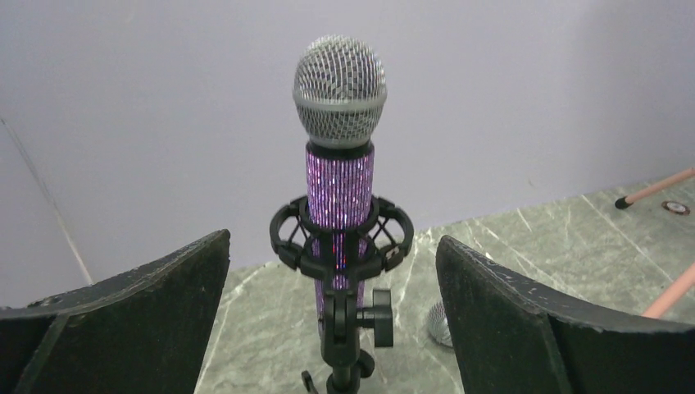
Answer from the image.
1. Camera distance of the tripod stand at <338, 329> in m? Tell me briefly.
About 0.170 meters.
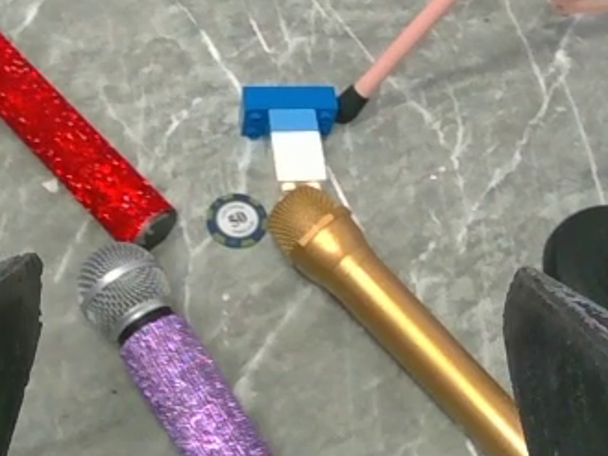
2. Camera distance of the poker chip at <239, 220> in m? Tell me briefly.
About 0.519 meters.
